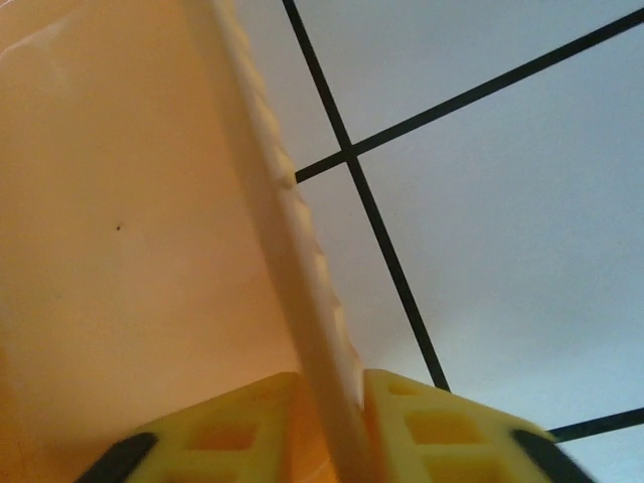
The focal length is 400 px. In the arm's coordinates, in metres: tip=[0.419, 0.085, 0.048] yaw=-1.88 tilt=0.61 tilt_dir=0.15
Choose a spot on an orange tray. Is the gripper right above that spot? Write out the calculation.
Orange tray: at (121, 201)
Spot straight below the gripper: (362, 362)
Error right in the picture ≈ -0.087 m
Error up in the picture ≈ 0.056 m
Picture right, in the arm's axes = (cos(yaw), sin(yaw)) = (cos(-1.88), sin(-1.88)) = (-0.304, -0.953)
Picture up, in the arm's axes = (-sin(yaw), cos(yaw)) = (0.953, -0.304)
Move = error right × picture right + error up × picture up = -0.087 × (-0.304, -0.953) + 0.056 × (0.953, -0.304) = (0.080, 0.066) m
Goal = tip + move = (0.419, 0.085) + (0.080, 0.066) = (0.499, 0.151) m
Distance to move = √(0.080² + 0.066²) = 0.104 m
Lined up (within 0.02 m)? 0.104 ≥ 0.02, so no
